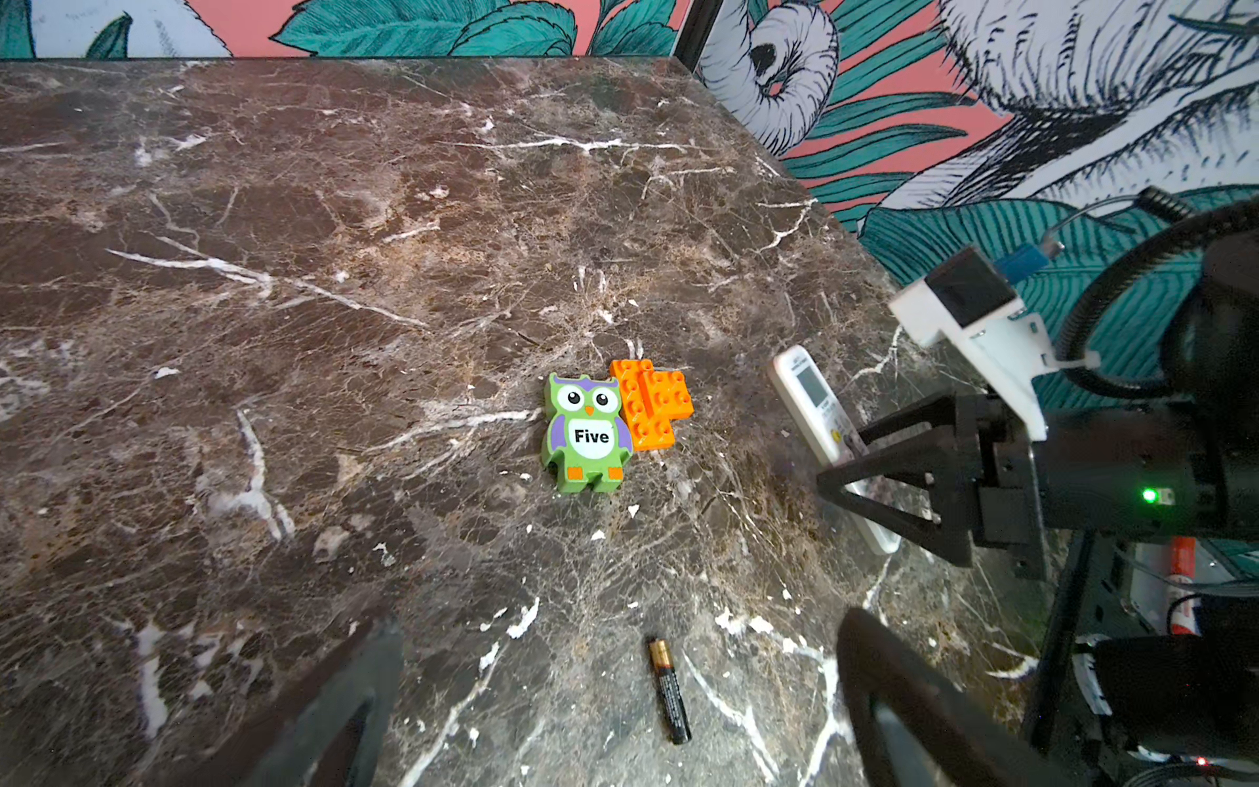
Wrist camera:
<question>Jaw opening for the owl toy? Tell me briefly.</question>
<answer>roughly 0.053 m</answer>
<question>what depth is the orange studded block located at (653,395) at
Tell me briefly.</question>
<answer>Roughly 0.304 m from the viewpoint.</answer>
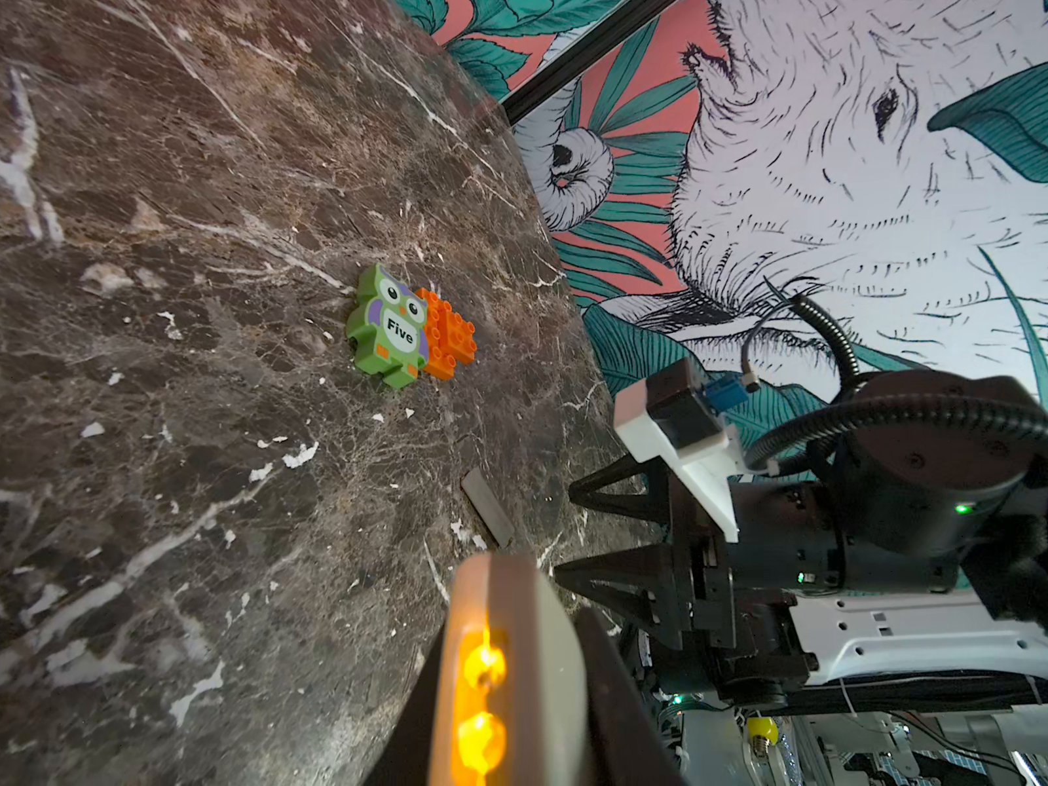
<question>Jaw opening for the green owl-shaped block? Tell me briefly.</question>
<answer>roughly 0.054 m</answer>
<question>what depth is the green owl-shaped block at
Tell me briefly.</question>
<answer>Roughly 0.277 m from the viewpoint.</answer>
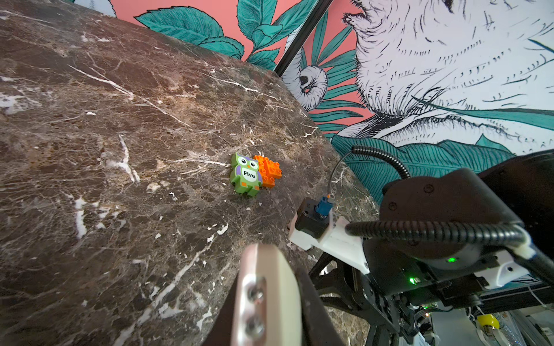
<question>what depth is the green owl-shaped block at
Tell me briefly.</question>
<answer>Roughly 0.324 m from the viewpoint.</answer>
